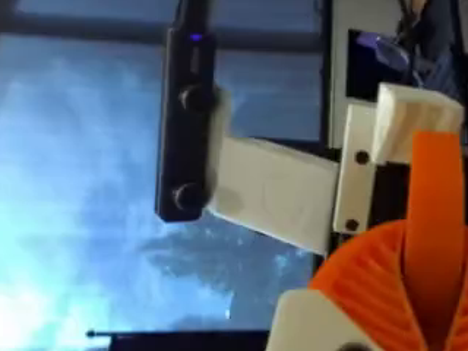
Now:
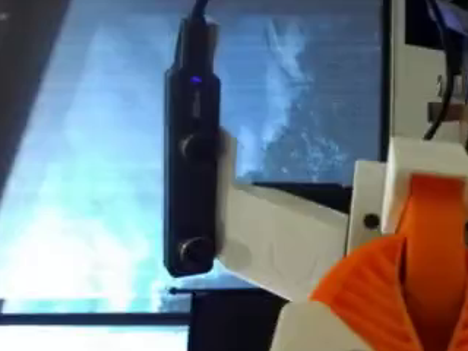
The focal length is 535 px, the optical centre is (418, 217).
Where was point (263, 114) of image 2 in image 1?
hidden
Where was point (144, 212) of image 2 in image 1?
[59, 256]
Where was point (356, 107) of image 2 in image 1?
hidden
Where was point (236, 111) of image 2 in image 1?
hidden
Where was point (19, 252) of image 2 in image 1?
out of view
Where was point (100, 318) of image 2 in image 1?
out of view
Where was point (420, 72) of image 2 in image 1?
hidden
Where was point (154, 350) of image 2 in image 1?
out of view
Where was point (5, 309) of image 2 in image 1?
out of view
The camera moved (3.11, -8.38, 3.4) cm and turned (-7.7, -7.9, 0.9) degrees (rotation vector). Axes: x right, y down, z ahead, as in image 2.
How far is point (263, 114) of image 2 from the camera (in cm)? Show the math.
Match in image 1: hidden, so can't triangulate
Estimated depth ≈ 190.9 cm
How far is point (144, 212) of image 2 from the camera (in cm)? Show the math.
Match in image 1: (59, 256)
Lens distortion: small
With the camera's turn undone = (59, 256) rotated by (7.7, 7.9, -0.9) degrees = (158, 188)
Parallax in y = 188 − 212 = -24 px
Pixels from centre = 188 − 217 = -29 px
Depth = (focal length × move down − pixels from centre × move ahead) / parallax = (535 × (-8.38) − (-29) × 3.4) / (-24) = (-4483.3 − (-98.6)) / (-24) = -4384.7 / (-24) = 182.7 cm
